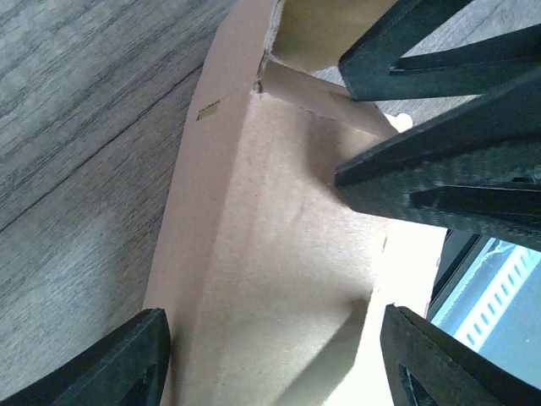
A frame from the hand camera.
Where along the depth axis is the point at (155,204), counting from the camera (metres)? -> It's 0.162m away.
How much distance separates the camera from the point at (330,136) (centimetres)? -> Around 8.6cm.
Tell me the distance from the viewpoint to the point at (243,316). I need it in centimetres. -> Maybe 8.5cm.
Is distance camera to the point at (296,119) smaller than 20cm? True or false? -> True.
